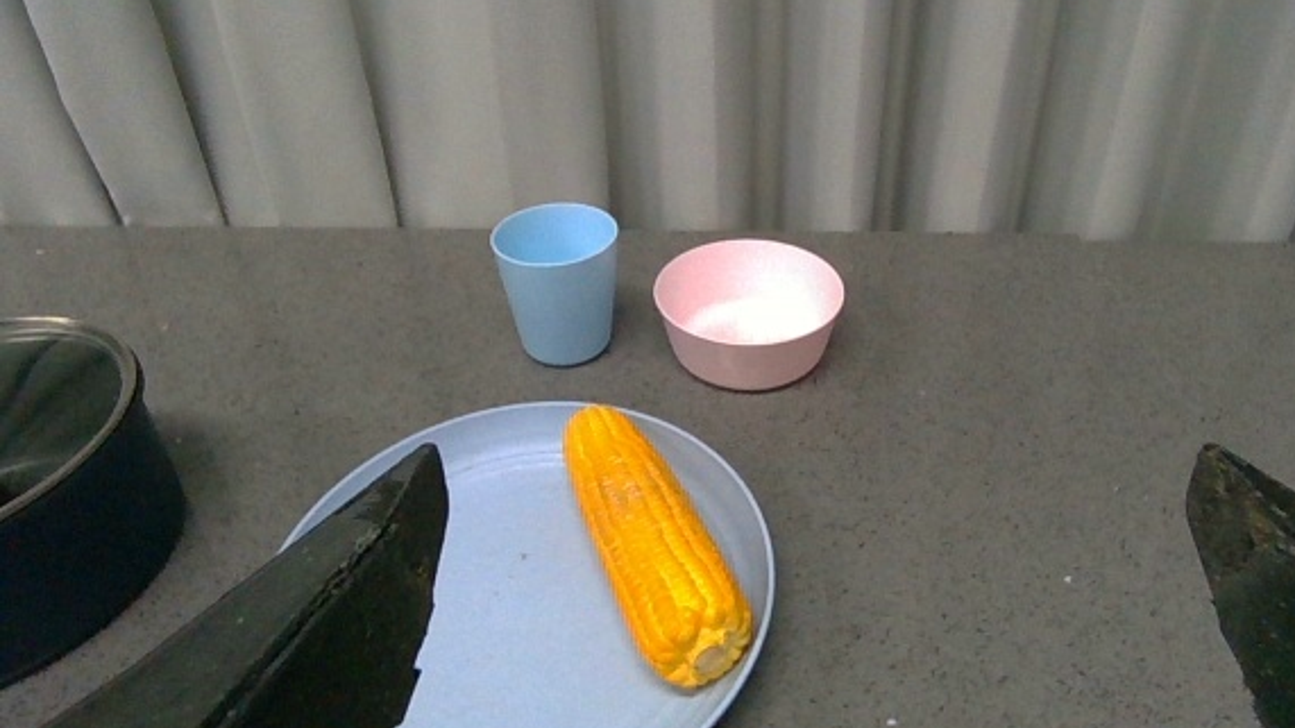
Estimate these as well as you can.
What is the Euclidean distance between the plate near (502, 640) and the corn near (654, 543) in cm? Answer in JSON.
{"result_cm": 8.4}

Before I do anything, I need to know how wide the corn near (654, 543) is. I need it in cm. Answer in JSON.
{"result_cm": 4.7}

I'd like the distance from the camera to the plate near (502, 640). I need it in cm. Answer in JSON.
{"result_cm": 39.7}

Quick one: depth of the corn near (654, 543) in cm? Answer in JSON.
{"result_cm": 38.5}

